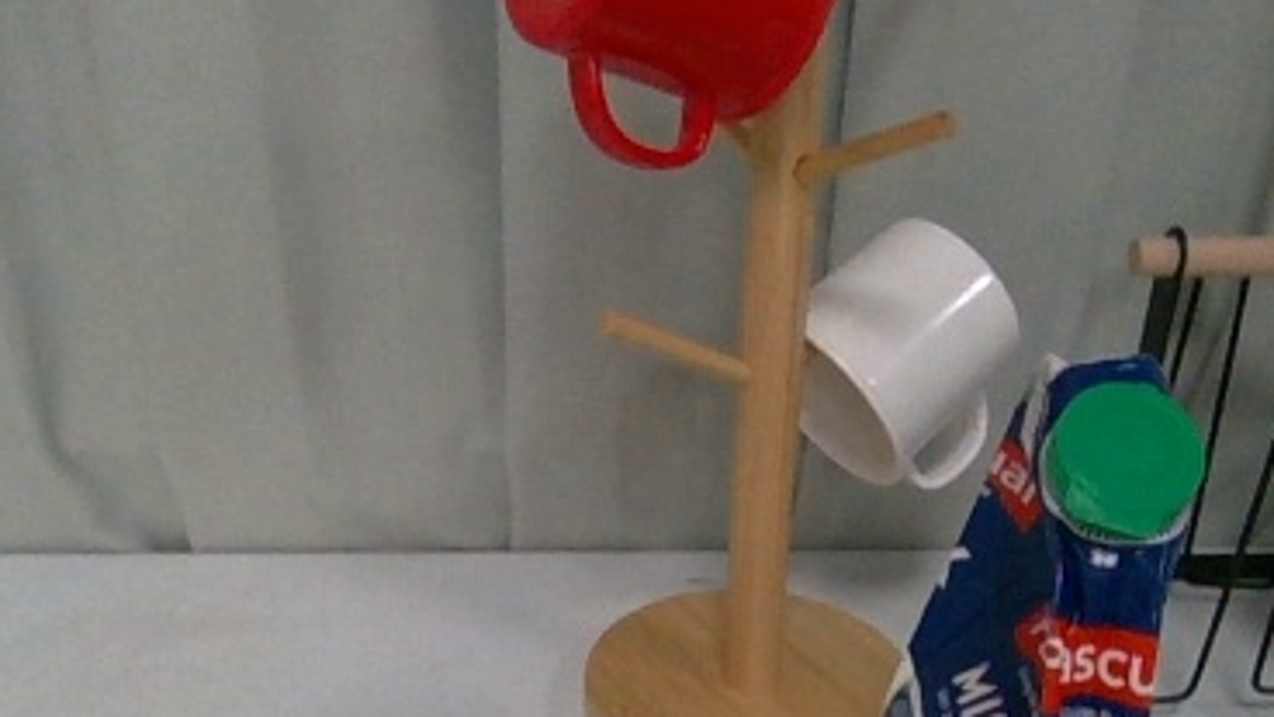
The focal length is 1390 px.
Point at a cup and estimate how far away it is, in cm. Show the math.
Location: (915, 323)
Edge pixels: (861, 475), (946, 229)
Apparent span = sqrt((946 - 861)^2 + (475 - 229)^2) = 260 px
Physical span: about 8.8 cm
Distance = focal length * physical span / apparent span = 1390 * 8.8 / 260 = 47.0 cm
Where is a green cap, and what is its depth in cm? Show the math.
Location: (1123, 465)
Edge pixels: (1047, 460), (1203, 460)
Apparent span = 1203 - 1047 = 156 px
Physical span: about 2.9 cm
Distance = focal length * physical span / apparent span = 1390 * 2.9 / 156 = 25.8 cm
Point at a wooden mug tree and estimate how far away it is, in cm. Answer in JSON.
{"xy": [735, 697], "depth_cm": 51.2}
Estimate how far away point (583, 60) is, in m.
0.37
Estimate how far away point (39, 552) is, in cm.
62.1
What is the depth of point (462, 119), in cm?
49.2
